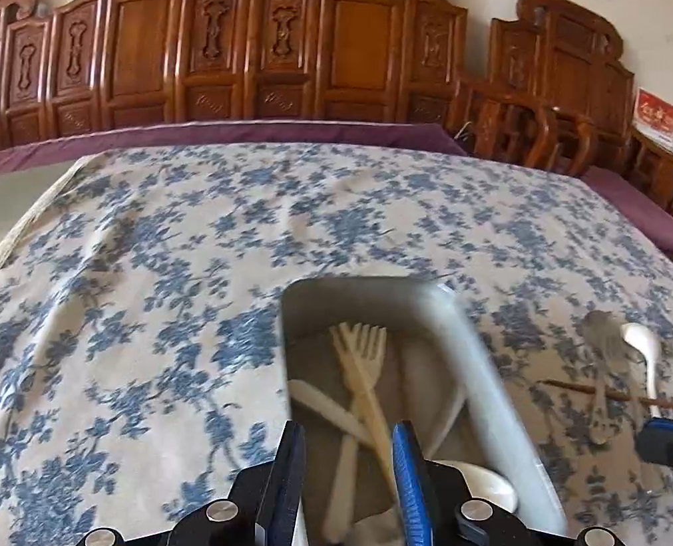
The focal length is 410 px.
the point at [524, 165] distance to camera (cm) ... 86
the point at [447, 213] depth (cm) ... 51
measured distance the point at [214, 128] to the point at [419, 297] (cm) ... 99
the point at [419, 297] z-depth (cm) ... 29
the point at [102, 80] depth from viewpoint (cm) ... 109
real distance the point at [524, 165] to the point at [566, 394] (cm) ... 73
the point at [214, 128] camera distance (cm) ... 109
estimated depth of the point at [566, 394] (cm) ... 28
